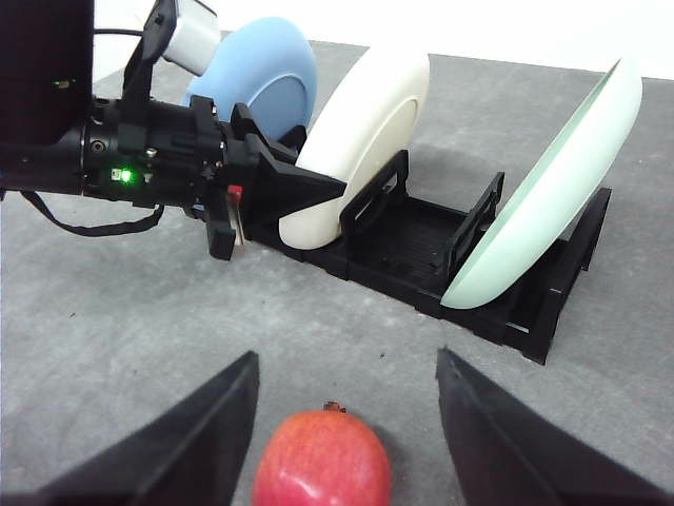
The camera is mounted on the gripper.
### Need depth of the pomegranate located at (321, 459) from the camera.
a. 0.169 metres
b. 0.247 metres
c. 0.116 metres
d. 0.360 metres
b. 0.247 metres

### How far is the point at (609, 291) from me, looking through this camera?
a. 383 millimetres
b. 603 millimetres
a. 383 millimetres

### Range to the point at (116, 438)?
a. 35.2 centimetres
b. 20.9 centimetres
a. 35.2 centimetres

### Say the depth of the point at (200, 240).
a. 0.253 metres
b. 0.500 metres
b. 0.500 metres

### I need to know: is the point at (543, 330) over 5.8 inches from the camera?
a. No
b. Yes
b. Yes

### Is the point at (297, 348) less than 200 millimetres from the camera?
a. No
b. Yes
a. No

